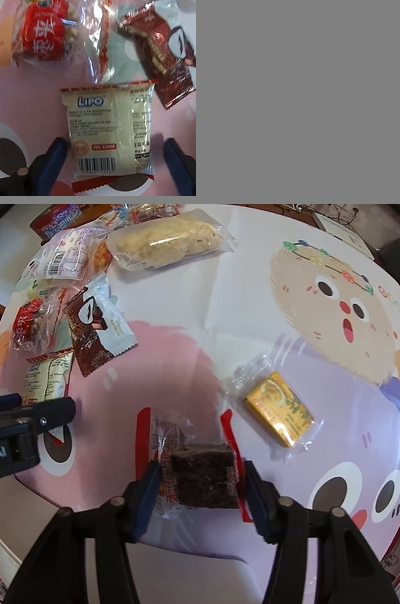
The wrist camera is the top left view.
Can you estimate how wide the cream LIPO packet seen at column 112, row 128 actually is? Something like 5 cm.
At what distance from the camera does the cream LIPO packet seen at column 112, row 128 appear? 9 cm or so.
